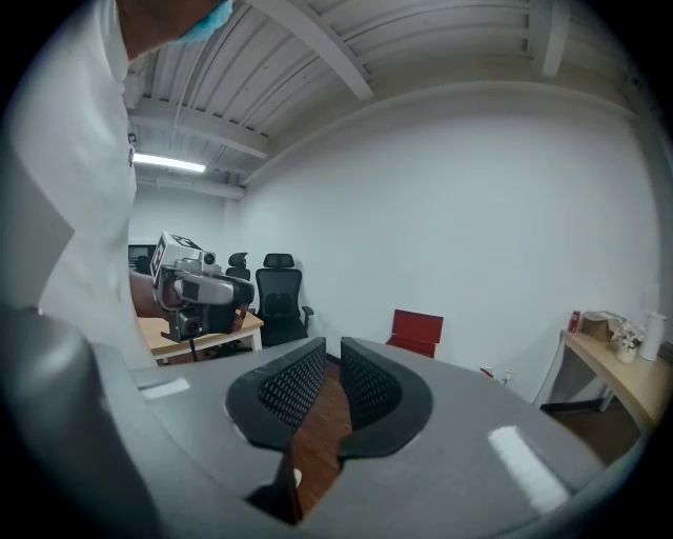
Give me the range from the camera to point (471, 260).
78.7 cm
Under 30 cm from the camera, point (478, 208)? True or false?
false
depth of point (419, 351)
89.2 cm
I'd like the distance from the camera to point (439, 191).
88.2 cm
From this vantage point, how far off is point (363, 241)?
120.9 cm
